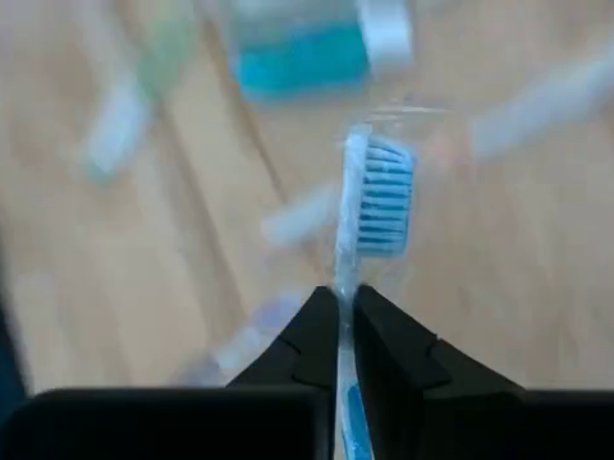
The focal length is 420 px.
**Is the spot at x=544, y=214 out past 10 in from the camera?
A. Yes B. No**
B. No

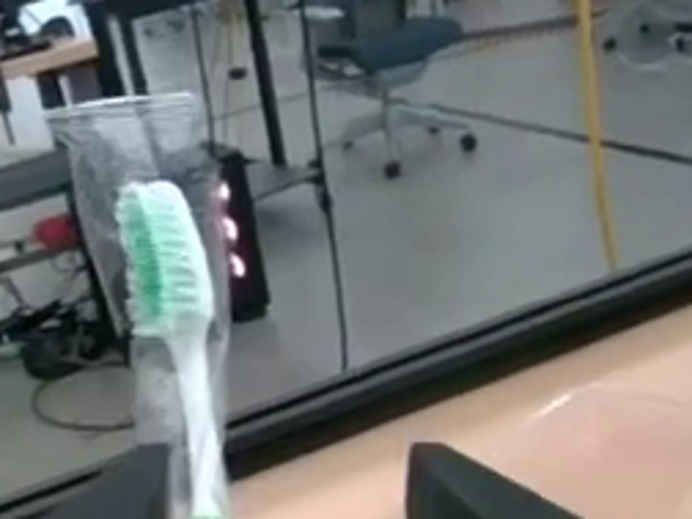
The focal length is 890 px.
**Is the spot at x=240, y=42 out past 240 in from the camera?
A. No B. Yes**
A. No

